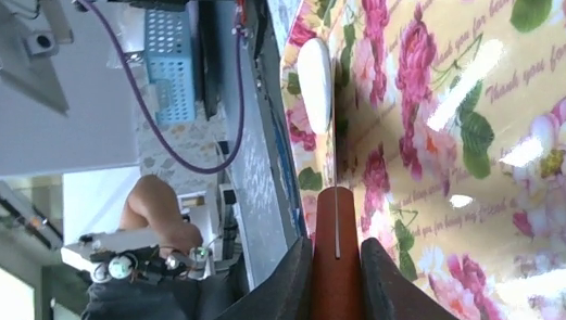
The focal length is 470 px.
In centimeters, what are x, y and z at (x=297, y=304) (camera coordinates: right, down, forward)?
(0.3, 2.8, 9.0)

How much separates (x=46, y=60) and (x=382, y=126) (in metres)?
1.091

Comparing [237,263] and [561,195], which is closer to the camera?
[561,195]

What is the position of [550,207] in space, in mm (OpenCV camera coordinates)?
(76, 13, 124)

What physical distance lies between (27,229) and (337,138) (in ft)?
17.833

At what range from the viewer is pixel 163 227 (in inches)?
44.01

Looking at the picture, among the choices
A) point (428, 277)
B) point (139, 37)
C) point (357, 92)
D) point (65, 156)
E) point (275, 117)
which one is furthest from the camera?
point (65, 156)

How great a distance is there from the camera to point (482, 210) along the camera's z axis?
0.155m

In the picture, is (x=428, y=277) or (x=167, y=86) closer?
(x=428, y=277)

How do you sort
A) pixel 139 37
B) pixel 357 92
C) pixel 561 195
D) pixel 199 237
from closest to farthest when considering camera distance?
pixel 561 195 < pixel 357 92 < pixel 139 37 < pixel 199 237

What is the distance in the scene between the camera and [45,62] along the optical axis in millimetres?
1109

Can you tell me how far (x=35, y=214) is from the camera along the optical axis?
505.3 cm

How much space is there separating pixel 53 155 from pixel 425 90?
2448 millimetres

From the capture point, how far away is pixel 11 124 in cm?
237.1

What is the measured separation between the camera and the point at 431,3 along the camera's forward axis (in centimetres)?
17.4

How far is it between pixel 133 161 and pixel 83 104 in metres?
0.368

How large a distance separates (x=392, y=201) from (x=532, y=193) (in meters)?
0.097

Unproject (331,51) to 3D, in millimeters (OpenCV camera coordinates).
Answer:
(31, -67, 293)

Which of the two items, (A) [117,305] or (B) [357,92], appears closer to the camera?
(B) [357,92]

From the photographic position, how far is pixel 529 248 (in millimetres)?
134

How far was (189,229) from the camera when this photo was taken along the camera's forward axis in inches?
44.58

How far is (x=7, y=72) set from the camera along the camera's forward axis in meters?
0.838

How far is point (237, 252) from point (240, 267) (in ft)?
0.158
